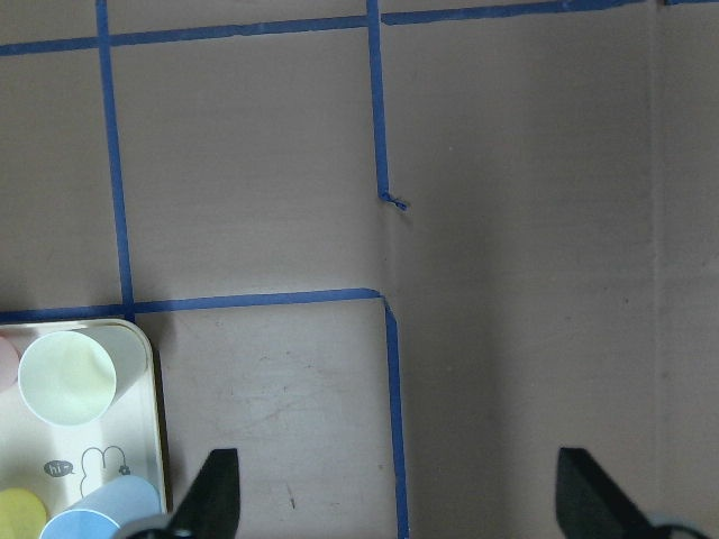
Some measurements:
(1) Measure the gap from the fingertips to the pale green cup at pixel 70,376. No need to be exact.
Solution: 42 cm.
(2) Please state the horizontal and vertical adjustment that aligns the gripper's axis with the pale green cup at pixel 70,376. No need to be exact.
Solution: Left 28 cm and down 7 cm.
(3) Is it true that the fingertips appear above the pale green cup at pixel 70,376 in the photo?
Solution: No.
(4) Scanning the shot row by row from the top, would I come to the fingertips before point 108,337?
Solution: No.
